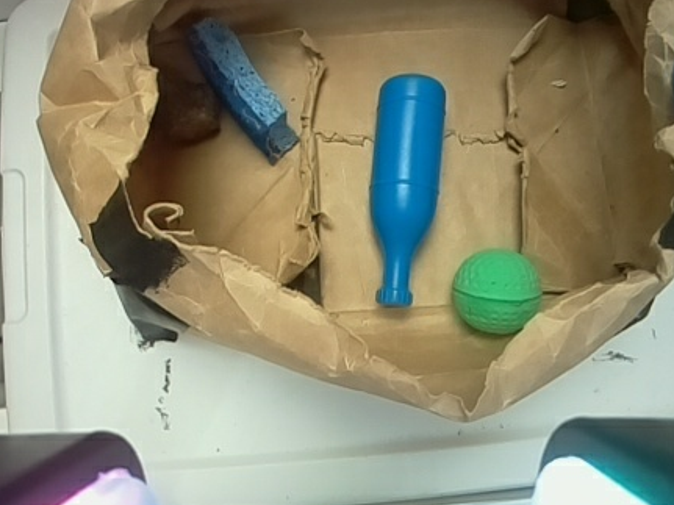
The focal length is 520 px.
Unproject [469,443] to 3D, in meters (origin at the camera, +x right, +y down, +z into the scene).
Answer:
(0.068, 0.098, 0.259)

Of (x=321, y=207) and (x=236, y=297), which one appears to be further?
(x=321, y=207)

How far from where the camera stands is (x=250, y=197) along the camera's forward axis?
27.1 cm

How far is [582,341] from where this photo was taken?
15.0 cm

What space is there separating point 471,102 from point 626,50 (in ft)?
0.280

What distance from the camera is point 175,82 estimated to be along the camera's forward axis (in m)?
0.259

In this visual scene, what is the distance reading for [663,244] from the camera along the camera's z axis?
15.0cm

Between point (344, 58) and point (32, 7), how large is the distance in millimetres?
186

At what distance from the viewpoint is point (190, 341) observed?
0.867 feet

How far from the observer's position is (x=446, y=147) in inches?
10.92

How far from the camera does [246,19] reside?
281 mm

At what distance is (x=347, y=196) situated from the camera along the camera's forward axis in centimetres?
27.1

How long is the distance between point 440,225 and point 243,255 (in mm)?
103

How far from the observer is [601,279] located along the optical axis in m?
0.266

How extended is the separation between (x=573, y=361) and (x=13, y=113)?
0.306 meters

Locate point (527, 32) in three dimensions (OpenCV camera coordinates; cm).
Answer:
(10.6, -12.2, 28.8)

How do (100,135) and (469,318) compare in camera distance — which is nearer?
(100,135)

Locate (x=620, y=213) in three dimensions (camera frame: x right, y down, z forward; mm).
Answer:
(150, -21, 272)

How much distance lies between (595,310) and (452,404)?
5.3 cm

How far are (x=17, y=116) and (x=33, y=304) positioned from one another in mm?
107
